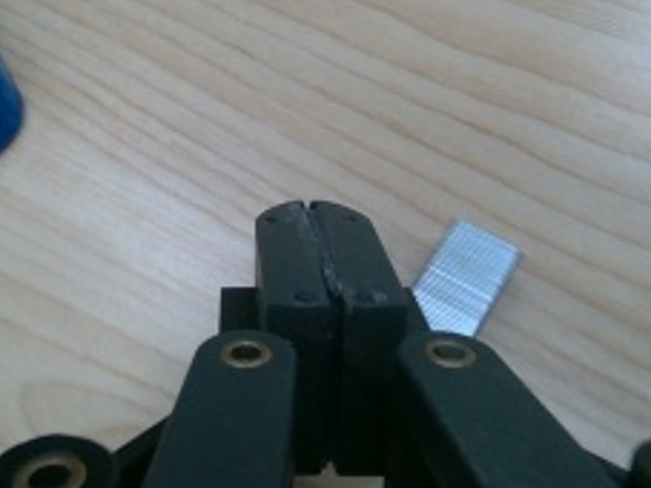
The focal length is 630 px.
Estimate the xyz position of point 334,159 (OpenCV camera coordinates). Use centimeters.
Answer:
(0.1, -1.8, 13.0)

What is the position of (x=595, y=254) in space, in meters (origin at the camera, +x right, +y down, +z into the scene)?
(0.048, 0.002, 0.119)

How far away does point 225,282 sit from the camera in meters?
0.12

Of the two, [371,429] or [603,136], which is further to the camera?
[603,136]

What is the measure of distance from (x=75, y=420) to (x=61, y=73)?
3.29 inches

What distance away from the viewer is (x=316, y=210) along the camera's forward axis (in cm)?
9.5

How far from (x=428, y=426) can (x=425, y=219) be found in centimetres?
6.3

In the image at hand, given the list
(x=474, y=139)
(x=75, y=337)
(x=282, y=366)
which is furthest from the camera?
(x=474, y=139)

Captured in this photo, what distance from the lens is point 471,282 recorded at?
110mm

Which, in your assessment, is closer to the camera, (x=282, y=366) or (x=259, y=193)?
(x=282, y=366)

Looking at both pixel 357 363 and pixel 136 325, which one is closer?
pixel 357 363

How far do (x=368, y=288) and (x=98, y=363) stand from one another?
0.06 meters

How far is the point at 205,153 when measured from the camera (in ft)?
0.43

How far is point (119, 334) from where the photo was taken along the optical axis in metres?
0.11

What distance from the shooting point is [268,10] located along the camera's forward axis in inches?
5.97

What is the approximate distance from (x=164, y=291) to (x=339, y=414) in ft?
0.17

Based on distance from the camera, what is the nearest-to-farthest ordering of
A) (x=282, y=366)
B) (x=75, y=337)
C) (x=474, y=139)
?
(x=282, y=366), (x=75, y=337), (x=474, y=139)

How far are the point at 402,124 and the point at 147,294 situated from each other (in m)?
0.06

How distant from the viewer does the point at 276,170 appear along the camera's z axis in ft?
0.42

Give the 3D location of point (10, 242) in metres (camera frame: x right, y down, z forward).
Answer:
(-0.064, 0.000, 0.120)

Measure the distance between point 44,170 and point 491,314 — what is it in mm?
95

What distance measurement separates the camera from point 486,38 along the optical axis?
5.73 inches

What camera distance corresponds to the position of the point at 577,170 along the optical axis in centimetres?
12.8
